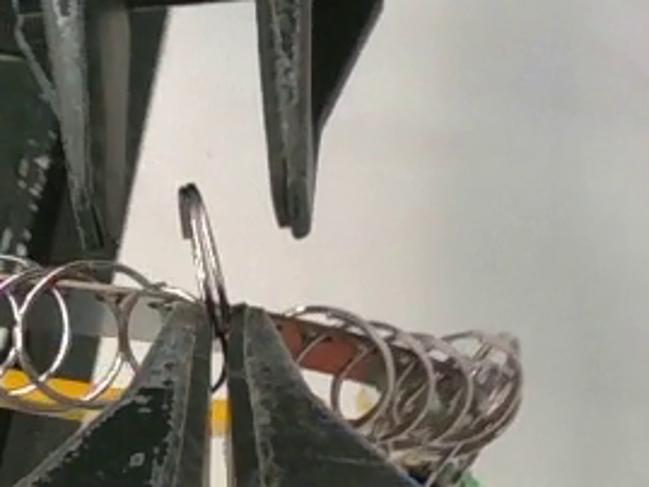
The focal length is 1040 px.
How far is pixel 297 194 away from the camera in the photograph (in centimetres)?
15.6

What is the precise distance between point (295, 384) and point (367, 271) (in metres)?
0.355

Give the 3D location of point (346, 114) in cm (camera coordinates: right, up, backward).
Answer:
(0.9, 6.1, -49.2)

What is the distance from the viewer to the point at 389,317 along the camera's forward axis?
18.02 inches

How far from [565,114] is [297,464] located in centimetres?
43.5

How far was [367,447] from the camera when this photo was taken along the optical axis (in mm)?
95

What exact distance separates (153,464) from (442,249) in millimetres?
389

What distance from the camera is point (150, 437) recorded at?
3.71 inches

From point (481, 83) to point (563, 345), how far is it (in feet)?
0.431

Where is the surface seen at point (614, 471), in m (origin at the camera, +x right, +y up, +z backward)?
(0.118, -0.094, -0.443)

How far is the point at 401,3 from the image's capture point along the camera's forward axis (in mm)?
515

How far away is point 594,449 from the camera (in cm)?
44.5

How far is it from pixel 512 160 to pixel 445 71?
0.180 ft

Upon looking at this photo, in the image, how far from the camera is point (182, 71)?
1.616 feet

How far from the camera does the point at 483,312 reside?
0.462 meters

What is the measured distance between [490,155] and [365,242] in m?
0.074

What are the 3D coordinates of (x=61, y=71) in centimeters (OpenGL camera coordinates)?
(-4.1, 2.7, -15.6)

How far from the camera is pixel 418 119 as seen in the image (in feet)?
1.619
